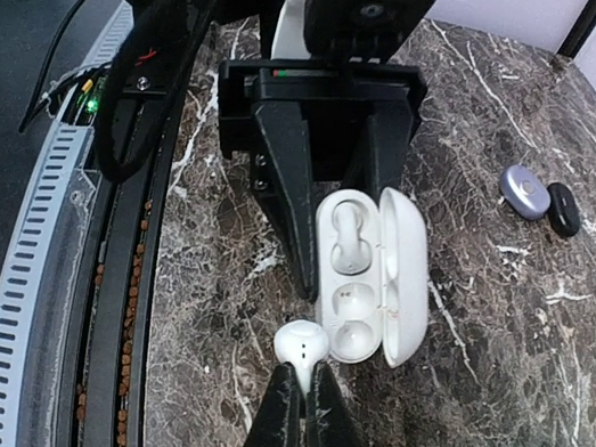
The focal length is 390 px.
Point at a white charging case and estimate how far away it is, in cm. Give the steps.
Position in the image: (370, 307)
Edge pixels: (319, 276), (428, 278)
Span in the image = √((428 − 319)² + (278 − 276)²) = 109 px
Real span ≈ 3.9 cm
Distance = focal length × real span ÷ span in the image = 390 × 3.9 ÷ 109 = 14.0 cm
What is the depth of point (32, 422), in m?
0.182
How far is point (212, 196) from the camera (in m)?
0.316
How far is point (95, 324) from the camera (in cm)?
23.7
